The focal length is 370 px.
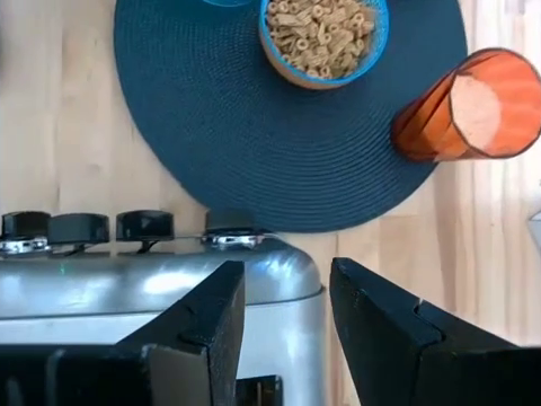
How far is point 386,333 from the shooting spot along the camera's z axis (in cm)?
7.3

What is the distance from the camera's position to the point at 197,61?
1.196 feet

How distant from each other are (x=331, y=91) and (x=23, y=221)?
30.9 cm

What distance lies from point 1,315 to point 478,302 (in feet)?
1.476

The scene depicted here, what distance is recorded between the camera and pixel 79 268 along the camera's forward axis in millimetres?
179

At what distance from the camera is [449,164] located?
419 mm

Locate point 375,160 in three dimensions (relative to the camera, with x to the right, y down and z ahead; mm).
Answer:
(113, -46, 399)

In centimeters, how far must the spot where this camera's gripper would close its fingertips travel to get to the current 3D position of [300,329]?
10.1

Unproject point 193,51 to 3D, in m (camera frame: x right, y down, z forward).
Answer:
(-0.078, -0.152, 0.364)

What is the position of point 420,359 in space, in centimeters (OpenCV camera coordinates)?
(2.5, 2.6, 6.2)

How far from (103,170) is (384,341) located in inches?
13.21

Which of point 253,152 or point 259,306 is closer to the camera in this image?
point 259,306

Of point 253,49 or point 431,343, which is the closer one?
point 431,343

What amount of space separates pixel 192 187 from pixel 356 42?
0.699 feet

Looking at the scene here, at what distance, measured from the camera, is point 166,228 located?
0.226 meters

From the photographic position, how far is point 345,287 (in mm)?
94

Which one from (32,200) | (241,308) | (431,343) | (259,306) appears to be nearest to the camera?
(431,343)

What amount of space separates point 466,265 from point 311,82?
271mm

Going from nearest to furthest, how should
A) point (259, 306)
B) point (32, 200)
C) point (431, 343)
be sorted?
point (431, 343), point (259, 306), point (32, 200)

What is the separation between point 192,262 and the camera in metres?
0.196

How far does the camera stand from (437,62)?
41.6 cm

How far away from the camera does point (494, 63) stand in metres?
0.312

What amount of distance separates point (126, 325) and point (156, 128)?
229 mm

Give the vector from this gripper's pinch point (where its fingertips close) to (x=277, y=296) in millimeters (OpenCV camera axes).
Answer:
(-3, 30, 85)

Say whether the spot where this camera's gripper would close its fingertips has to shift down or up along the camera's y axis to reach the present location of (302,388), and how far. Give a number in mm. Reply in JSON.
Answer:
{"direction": "down", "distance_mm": 80}

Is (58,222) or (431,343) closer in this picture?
(431,343)

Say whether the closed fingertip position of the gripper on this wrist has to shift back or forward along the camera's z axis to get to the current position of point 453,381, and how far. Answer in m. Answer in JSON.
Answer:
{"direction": "back", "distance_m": 0.056}
